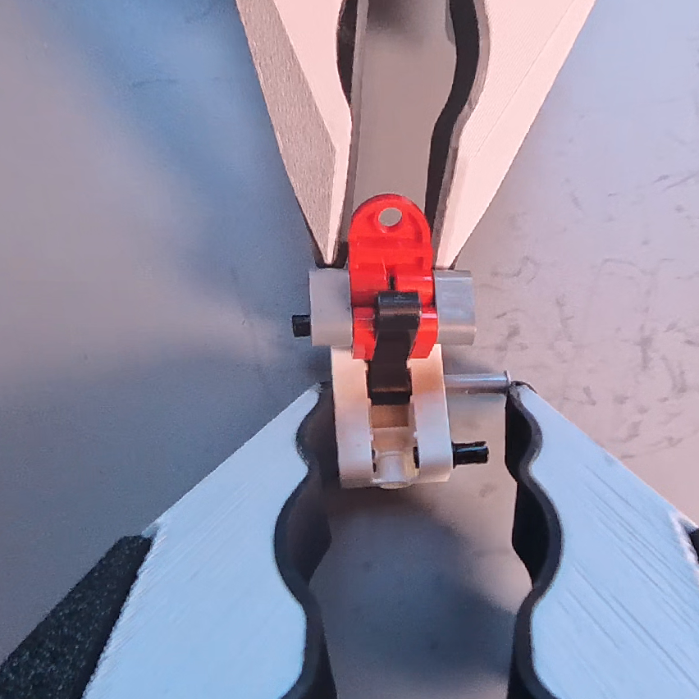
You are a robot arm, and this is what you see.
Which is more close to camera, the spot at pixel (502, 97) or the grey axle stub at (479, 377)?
spot at pixel (502, 97)

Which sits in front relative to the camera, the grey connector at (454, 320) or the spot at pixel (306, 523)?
spot at pixel (306, 523)

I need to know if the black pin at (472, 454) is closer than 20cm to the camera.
Yes

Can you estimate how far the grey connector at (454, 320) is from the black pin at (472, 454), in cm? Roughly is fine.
3

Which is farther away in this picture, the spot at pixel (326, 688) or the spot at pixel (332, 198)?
spot at pixel (332, 198)

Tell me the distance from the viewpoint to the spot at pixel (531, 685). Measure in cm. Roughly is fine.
6

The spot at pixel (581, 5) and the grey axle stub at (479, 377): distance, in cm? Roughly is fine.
7

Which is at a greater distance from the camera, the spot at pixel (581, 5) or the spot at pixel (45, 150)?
spot at pixel (45, 150)

